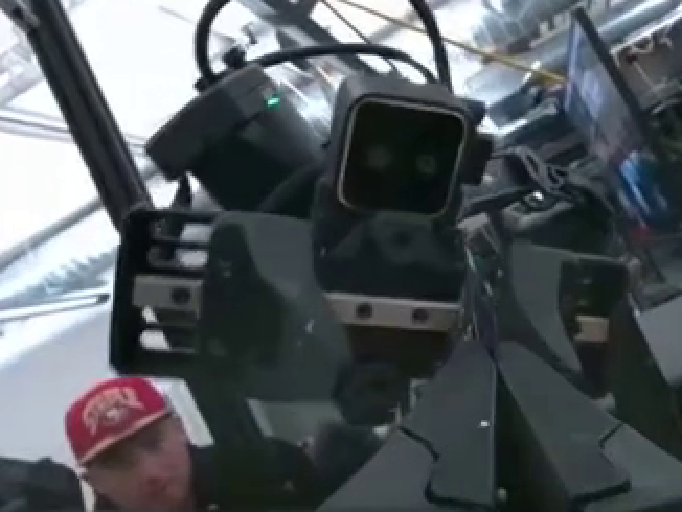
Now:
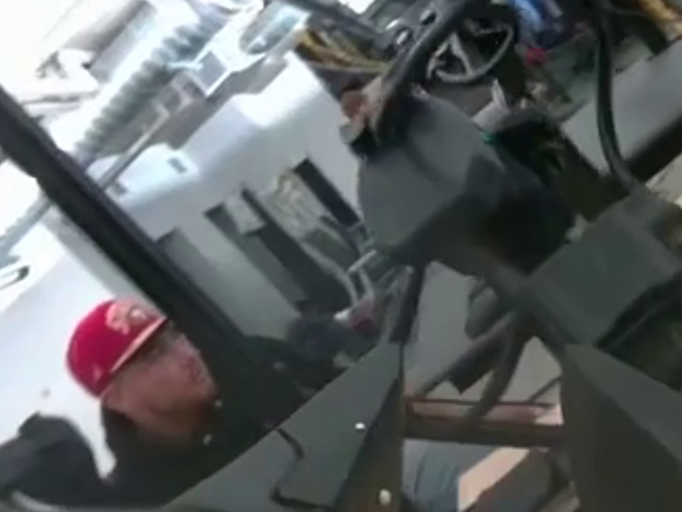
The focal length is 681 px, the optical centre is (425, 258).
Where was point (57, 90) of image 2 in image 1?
hidden
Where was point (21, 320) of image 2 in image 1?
[84, 343]
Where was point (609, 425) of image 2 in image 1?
on the gripper
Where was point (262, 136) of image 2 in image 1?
hidden
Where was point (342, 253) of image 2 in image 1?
hidden
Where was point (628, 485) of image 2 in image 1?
on the gripper
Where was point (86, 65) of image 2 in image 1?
hidden
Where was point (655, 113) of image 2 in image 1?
out of view
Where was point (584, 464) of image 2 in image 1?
on the gripper
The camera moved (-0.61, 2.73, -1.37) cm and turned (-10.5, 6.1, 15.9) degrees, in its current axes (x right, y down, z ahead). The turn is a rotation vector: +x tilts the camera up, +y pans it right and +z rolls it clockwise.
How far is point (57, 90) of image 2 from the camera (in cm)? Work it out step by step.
In image 1: hidden, so can't triangulate
Depth by eye: about 448.1 cm
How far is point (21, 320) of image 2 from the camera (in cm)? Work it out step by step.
In image 1: (84, 343)
Lens distortion: small
Without the rotation = (84, 343) rotated by (10.5, -6.1, -15.9) degrees = (18, 325)
Shift in y = 325 - 320 = 5 px, too small to triangulate
Depth by eye: about 423.6 cm
